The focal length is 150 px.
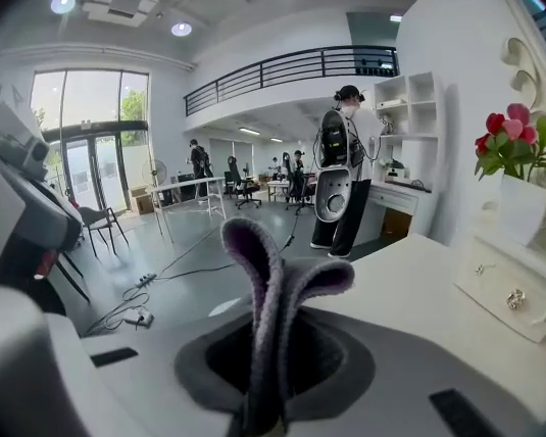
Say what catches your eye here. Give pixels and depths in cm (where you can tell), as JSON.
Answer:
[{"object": "cloth", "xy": [263, 279]}, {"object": "tabletop", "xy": [411, 279], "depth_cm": 15.8}, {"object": "person", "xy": [362, 130], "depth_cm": 104.7}]

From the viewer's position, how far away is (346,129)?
1.02m

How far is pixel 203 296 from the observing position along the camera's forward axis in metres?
1.07

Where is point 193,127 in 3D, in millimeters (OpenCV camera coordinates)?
(-2555, -2974, 4322)

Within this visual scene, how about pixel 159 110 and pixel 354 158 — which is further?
pixel 159 110

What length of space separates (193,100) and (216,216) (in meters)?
4.26

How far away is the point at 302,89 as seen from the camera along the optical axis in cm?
281.5

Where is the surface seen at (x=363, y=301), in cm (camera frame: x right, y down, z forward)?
(10.0, 9.1, 14.0)

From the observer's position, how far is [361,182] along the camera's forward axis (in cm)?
113.0

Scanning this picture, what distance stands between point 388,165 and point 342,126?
0.94m

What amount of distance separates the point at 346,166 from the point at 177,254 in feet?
6.59

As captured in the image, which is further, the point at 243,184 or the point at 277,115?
the point at 277,115

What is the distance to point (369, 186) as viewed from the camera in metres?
1.18

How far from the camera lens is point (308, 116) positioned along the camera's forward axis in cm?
366.3

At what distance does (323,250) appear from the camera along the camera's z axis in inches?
64.40

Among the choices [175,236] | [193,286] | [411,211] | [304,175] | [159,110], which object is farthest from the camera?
[159,110]

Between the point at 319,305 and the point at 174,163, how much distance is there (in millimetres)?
5596

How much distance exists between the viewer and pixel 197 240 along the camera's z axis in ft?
6.62
